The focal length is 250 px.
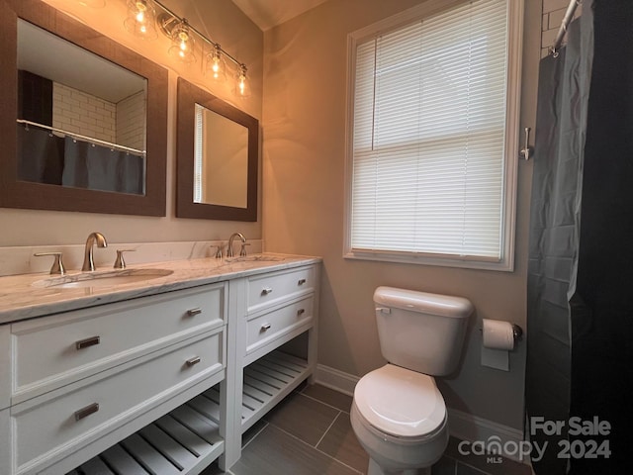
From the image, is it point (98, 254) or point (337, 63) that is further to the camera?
point (337, 63)

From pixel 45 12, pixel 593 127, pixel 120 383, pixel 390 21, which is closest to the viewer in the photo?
pixel 593 127

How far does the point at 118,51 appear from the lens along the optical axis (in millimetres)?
1204

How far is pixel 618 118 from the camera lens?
63cm

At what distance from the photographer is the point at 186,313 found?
3.09ft

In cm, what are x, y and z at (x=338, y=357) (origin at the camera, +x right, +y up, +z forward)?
(16, -85, 175)

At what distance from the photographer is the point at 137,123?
1290mm

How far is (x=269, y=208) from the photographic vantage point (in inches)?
81.1

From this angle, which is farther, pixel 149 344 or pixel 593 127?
pixel 149 344

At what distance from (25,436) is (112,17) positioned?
1675 mm

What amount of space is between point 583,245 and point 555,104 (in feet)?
2.57

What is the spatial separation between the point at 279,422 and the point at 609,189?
1710 millimetres

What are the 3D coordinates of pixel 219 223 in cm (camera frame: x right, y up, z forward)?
(-69, 10, 177)

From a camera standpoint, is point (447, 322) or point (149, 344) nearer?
point (149, 344)

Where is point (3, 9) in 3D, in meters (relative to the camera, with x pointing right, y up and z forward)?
(-1.15, 0.84, 0.91)

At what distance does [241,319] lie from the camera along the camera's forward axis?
3.86 feet

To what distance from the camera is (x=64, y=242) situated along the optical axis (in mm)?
1089

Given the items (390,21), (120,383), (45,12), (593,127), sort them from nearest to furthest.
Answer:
(593,127) < (120,383) < (45,12) < (390,21)

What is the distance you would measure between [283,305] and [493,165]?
4.48ft

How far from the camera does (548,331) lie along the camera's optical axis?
3.13ft

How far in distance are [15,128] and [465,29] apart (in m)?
2.11

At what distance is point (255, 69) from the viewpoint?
199 cm

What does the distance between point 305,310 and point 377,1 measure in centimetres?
204
